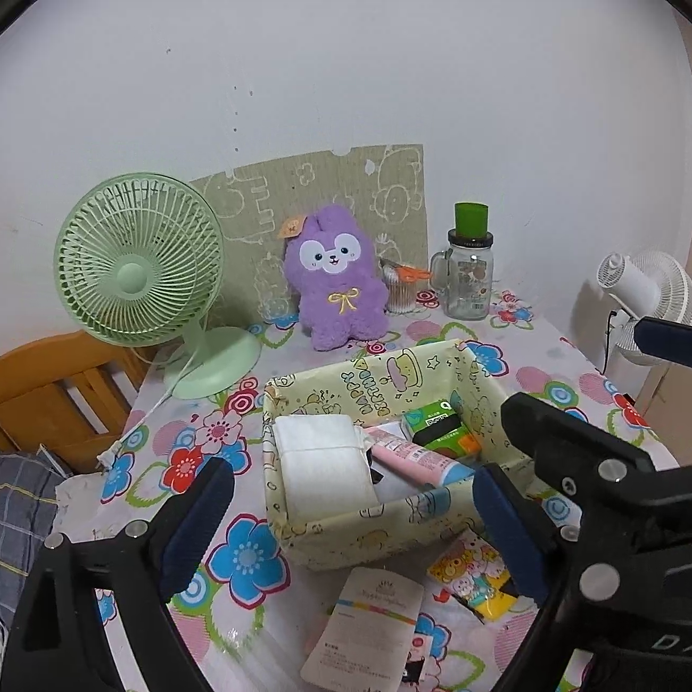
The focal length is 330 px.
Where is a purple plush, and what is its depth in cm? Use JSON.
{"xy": [331, 260], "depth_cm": 46.0}
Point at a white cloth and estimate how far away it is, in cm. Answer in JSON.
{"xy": [322, 455], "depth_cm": 23.5}
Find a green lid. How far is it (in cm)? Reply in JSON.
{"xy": [470, 214], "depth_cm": 42.1}
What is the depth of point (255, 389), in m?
0.45
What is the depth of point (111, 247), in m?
0.26
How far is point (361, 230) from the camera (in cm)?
48.9
